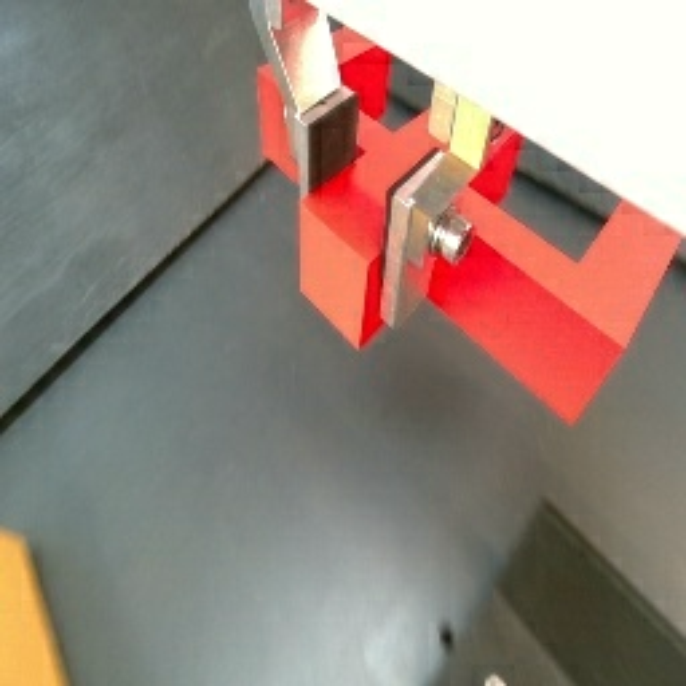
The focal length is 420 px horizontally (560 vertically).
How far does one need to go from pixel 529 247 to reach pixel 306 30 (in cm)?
8.7

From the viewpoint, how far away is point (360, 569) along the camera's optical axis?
0.208 m

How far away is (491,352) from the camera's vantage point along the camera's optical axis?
0.489 feet

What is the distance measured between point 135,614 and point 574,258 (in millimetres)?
296

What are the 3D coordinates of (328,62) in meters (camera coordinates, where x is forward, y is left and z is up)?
(0.134, 0.002, 0.068)

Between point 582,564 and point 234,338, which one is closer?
point 582,564

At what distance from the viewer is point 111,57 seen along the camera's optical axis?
0.299 meters

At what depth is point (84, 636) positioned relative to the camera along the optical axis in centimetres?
22.2

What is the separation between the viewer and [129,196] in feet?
1.014

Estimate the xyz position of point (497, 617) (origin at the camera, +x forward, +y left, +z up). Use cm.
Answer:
(18.2, -7.1, -8.9)

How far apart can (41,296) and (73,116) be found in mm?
98

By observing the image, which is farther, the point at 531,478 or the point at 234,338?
the point at 234,338

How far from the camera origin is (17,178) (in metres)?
0.283

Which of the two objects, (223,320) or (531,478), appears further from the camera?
(223,320)

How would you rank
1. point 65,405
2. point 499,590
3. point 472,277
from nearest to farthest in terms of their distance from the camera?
point 472,277 → point 499,590 → point 65,405

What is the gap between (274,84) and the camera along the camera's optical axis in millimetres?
181

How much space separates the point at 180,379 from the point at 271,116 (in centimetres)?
15.1

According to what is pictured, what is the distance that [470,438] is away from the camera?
0.736 ft

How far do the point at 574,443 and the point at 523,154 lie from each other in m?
0.152

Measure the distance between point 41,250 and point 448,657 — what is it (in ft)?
1.036

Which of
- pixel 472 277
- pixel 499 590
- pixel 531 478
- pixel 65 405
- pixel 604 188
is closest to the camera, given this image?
pixel 472 277

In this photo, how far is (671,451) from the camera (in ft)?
0.660

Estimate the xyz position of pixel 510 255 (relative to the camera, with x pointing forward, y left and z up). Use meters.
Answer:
(0.134, -0.056, 0.022)
